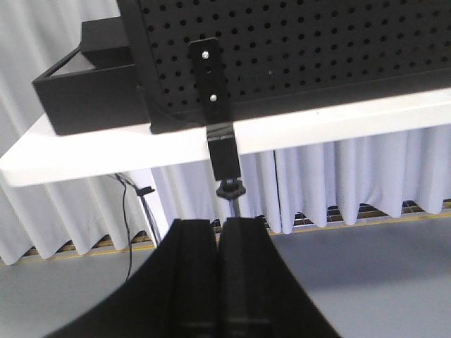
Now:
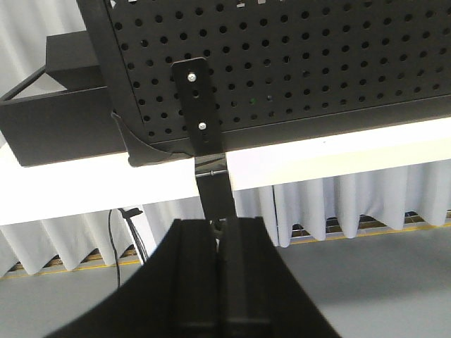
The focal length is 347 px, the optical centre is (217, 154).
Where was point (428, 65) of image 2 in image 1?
[405, 45]
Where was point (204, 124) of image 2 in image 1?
[214, 97]
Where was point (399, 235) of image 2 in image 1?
[398, 224]
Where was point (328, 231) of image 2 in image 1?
[329, 220]
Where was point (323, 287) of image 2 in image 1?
[324, 272]
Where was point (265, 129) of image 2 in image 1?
[267, 101]
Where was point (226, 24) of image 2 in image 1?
[235, 10]
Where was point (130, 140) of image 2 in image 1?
[152, 110]
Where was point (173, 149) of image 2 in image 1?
[188, 119]
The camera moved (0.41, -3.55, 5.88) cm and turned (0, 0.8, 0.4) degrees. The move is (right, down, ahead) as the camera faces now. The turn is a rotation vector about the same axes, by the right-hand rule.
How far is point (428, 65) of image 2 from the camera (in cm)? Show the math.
Match in image 1: (405, 45)
Lens distortion: small
With the camera's turn undone = (405, 45) rotated by (0, -0.8, -0.4) degrees = (398, 45)
Shift in x = 398 − 428 = -30 px
Pixels from centre = 398 − 217 = 181 px
Depth = (focal length × move right − pixels from centre × move ahead) ÷ shift = (347 × 0.41 − 181 × 5.88) ÷ (-30) = (142.27 − 1064.28) ÷ (-30) = -922.01 ÷ (-30) = 30.7 cm
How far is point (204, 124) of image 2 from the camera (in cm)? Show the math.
Match in image 1: (214, 97)
Lens distortion: small
With the camera's turn undone = (214, 97) rotated by (0, -0.8, -0.4) degrees = (209, 97)
Shift in y = 97 − 124 = -27 px
Pixels from centre = 97 − 154 = -57 px
Depth = (focal length × move down − pixels from centre × move ahead) ÷ shift = (347 × (-3.55) − (-57) × 5.88) ÷ (-27) = (-1231.85 − (-335.16)) ÷ (-27) = -896.69 ÷ (-27) = 33.2 cm
